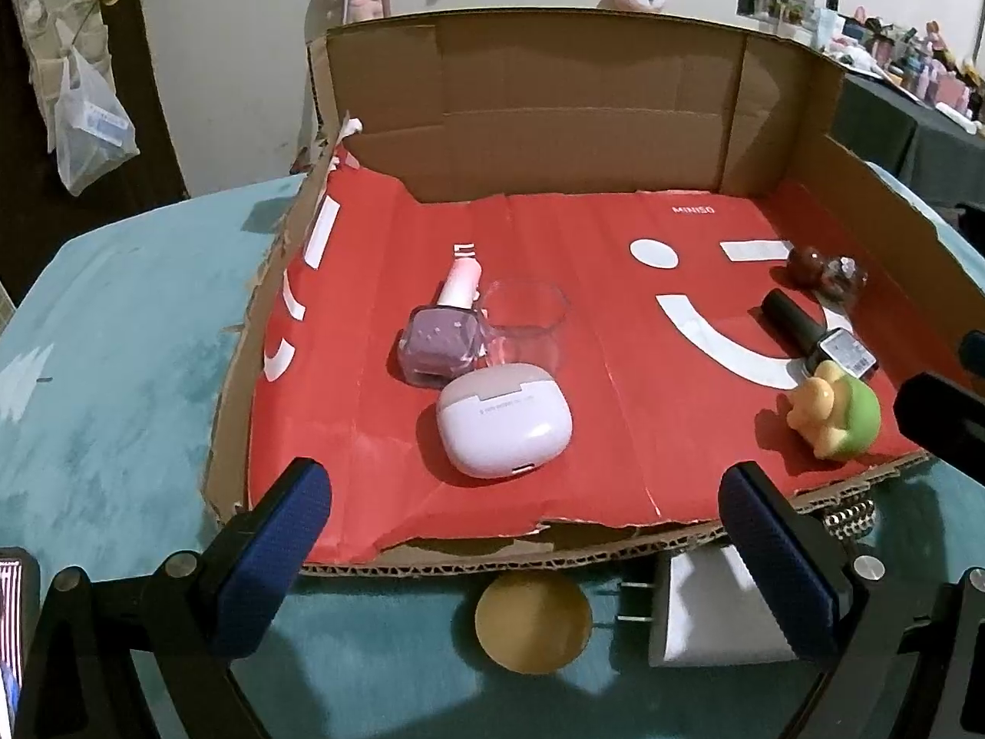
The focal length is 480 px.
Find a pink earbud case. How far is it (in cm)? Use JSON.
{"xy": [504, 423], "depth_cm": 17.2}
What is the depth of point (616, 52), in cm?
26.8
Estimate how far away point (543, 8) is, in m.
0.242
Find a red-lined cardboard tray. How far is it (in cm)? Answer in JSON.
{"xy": [603, 469], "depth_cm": 18.3}
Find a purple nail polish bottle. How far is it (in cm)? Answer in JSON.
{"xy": [446, 339], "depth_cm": 20.8}
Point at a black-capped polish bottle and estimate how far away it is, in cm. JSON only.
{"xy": [818, 335], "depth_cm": 21.7}
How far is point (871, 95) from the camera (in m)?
0.761
